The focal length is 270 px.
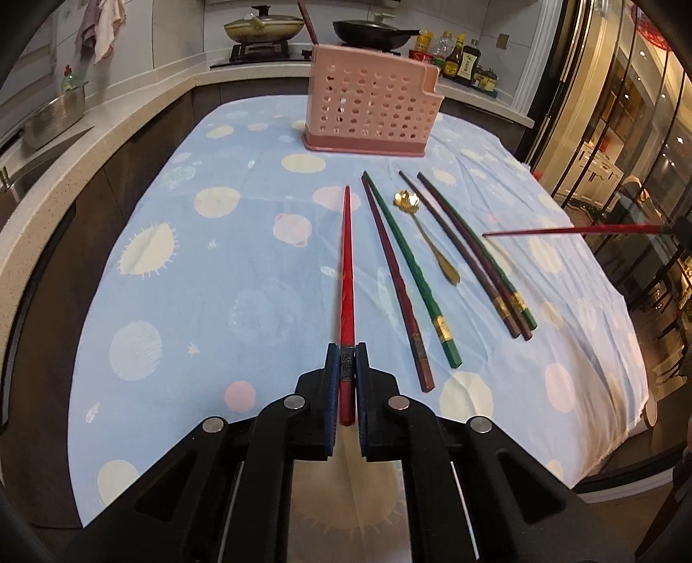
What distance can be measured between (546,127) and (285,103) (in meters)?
1.087

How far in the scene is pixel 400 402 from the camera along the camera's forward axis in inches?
2.84

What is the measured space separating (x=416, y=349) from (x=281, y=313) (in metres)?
0.094

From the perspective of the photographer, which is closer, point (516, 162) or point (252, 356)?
point (252, 356)

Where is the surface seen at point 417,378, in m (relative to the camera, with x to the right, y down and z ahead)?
(0.046, 0.063, 0.161)

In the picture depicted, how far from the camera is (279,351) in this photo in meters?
0.159

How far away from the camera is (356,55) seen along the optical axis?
0.223 metres

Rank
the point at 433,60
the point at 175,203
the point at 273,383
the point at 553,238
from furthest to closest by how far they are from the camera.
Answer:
1. the point at 433,60
2. the point at 553,238
3. the point at 175,203
4. the point at 273,383

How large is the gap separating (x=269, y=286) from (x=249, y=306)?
0.022m

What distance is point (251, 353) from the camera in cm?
15.5

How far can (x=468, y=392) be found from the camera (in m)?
0.157

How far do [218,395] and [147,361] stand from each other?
0.194 ft

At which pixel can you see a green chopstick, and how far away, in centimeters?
(419, 279), 20.8 centimeters

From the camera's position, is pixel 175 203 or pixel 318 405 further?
pixel 175 203

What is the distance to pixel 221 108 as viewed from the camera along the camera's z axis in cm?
42.7

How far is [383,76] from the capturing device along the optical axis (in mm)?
250

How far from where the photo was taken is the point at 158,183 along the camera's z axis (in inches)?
9.68

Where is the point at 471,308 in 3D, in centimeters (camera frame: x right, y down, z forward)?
(10.2, 2.2, 20.1)

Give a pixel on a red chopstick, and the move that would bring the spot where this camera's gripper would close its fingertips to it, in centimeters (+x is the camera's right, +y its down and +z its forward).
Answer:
(347,259), offset (0.1, -5.1, 7.4)

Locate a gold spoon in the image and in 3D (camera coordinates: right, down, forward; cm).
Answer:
[428,237], at (7.9, -4.2, 24.5)

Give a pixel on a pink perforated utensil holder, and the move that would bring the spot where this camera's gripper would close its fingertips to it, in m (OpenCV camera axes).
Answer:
(372, 103), offset (0.033, -0.261, 0.154)

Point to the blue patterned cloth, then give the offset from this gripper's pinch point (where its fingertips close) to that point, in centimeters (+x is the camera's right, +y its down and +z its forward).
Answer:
[216,259], offset (-10.3, -5.2, 6.3)
